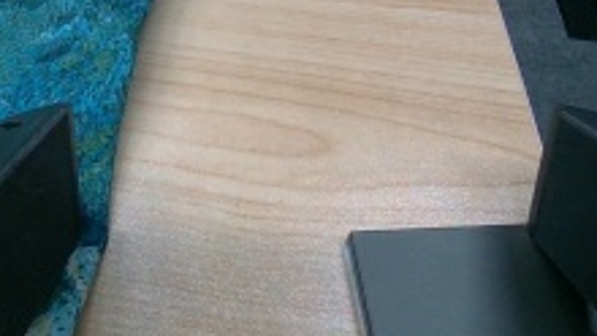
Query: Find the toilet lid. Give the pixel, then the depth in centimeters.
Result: I can't find the toilet lid in this picture.
Query: Give a pixel on the small dark flat plate, and its distance along the optical axis in centimeters.
Result: (465, 288), 10.1 centimeters
